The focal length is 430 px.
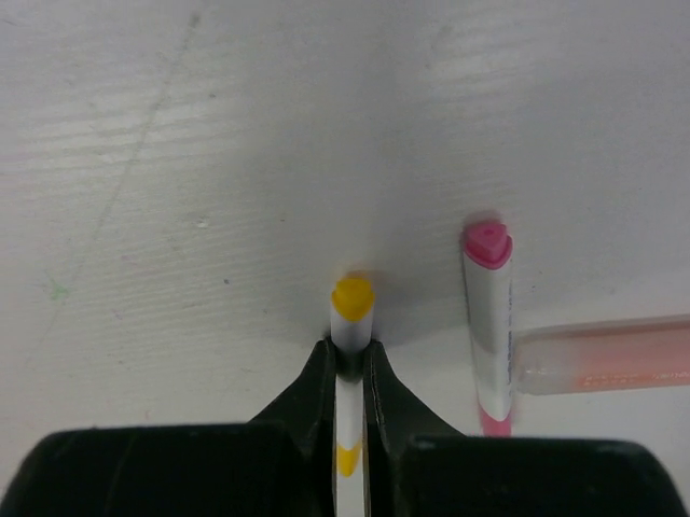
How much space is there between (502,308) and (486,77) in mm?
65

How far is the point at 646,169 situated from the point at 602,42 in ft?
0.119

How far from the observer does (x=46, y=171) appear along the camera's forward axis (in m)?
0.105

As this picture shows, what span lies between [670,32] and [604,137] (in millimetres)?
22

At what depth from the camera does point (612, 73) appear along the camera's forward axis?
8.9 cm

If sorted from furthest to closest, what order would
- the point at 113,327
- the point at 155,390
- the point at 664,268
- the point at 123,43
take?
the point at 155,390, the point at 113,327, the point at 664,268, the point at 123,43

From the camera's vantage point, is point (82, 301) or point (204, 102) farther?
point (82, 301)

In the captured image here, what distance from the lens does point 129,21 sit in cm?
8.3

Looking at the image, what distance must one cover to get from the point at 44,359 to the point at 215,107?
0.427 feet

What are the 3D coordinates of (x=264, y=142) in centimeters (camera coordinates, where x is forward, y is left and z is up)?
(10.0, 2.1, 2.9)

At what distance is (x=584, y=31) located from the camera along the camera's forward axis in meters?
0.084

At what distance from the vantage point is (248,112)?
0.312 ft

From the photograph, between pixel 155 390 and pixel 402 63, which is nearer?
pixel 402 63

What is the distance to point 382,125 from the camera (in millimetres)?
97

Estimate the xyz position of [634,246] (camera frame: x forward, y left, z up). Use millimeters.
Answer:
(120, -80, 6)

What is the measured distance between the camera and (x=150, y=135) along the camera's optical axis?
0.325 feet

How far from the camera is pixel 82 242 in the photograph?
4.77 inches
